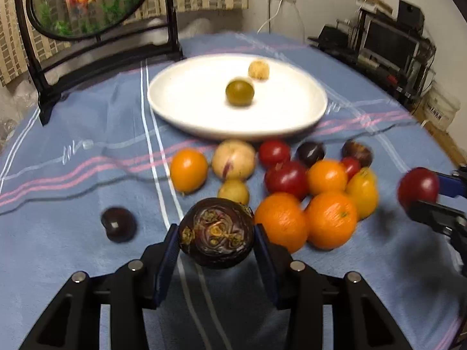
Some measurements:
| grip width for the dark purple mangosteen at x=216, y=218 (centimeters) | 4 |
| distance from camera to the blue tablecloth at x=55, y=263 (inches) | 5 |
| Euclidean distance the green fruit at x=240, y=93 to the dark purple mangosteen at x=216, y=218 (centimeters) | 19 |
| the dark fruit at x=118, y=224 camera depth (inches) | 6 |
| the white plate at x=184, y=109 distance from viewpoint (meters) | 0.26 |
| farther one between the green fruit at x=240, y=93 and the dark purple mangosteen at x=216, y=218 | green fruit |
